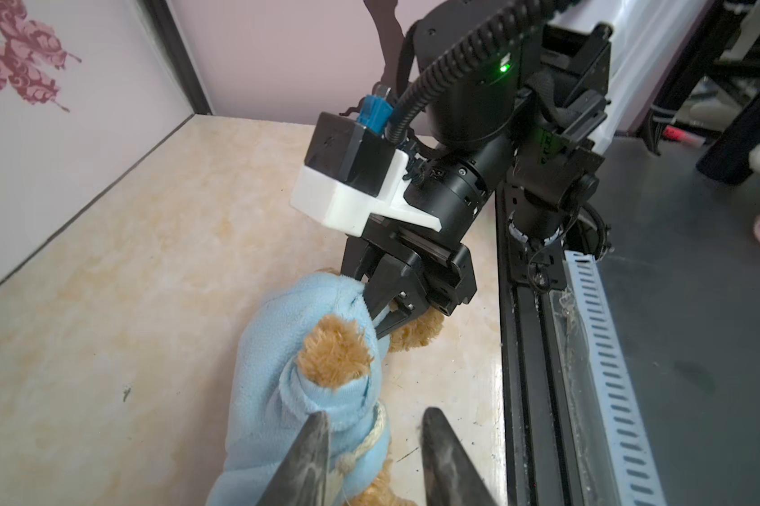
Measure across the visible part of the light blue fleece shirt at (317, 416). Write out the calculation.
Actual size: about 7.8 cm
Edge pixels: (231, 399), (371, 428)
Apparent size = sqrt((371 - 231)^2 + (428 - 399)^2) = 143 px
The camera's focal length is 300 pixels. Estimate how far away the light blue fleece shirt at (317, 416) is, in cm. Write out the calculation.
Distance from the camera = focal length * actual size / apparent size = 300 * 7.8 / 143 = 16.4 cm
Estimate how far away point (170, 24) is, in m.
0.668
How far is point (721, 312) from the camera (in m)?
0.370
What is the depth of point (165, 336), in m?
0.381
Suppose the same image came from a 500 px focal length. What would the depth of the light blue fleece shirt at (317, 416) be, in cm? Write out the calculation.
Distance from the camera = focal length * actual size / apparent size = 500 * 7.8 / 143 = 27.3 cm
